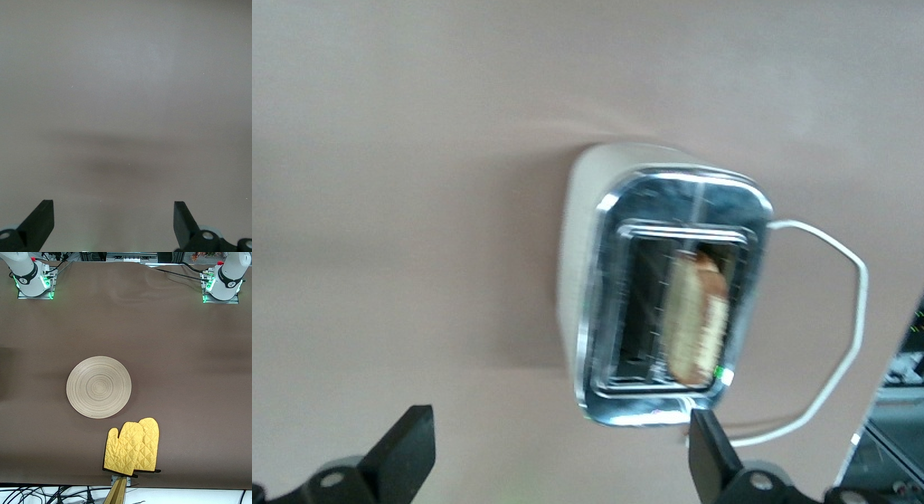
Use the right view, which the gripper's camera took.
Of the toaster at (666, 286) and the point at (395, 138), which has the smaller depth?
The toaster at (666, 286).

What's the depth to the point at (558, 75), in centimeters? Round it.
Roughly 46 cm.

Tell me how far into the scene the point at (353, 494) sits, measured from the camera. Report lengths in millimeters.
Roughly 100 mm.

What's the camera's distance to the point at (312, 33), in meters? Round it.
Roughly 0.41 m.

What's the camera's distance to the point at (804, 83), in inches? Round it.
Roughly 20 in.

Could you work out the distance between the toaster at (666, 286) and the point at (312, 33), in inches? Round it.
Roughly 16 in.

